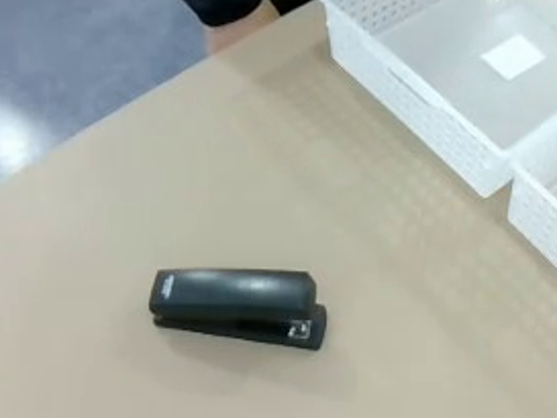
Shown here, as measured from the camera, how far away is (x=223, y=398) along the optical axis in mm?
491

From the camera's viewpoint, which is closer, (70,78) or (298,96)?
(298,96)

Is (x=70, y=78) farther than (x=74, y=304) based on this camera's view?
Yes

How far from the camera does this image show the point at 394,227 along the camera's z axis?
0.56 metres

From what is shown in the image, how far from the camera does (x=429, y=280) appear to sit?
1.739 ft

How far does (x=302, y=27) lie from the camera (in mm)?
672

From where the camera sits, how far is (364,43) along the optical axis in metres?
0.56

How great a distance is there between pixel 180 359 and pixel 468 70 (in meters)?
0.35

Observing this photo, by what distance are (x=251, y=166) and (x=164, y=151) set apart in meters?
0.07

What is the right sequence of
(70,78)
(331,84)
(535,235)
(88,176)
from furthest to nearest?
1. (70,78)
2. (331,84)
3. (88,176)
4. (535,235)

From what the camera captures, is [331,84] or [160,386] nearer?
[160,386]

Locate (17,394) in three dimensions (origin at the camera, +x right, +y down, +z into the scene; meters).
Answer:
(-0.188, 0.131, 0.498)

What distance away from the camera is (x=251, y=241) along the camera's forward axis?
0.55 m

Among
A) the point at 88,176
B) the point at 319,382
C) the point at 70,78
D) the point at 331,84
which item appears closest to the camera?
the point at 319,382

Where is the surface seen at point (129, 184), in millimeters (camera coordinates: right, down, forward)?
(-120, -20, 588)

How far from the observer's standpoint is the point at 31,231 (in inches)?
22.43

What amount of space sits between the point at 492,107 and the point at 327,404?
29.5cm

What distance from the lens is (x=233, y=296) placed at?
47.2 cm

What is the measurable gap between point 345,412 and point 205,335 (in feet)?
0.37

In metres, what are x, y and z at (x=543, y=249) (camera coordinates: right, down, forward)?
(0.197, 0.029, 0.527)

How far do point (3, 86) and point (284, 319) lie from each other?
1699mm

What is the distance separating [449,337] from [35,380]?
29.7 centimetres

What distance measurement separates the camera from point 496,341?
1.646 feet
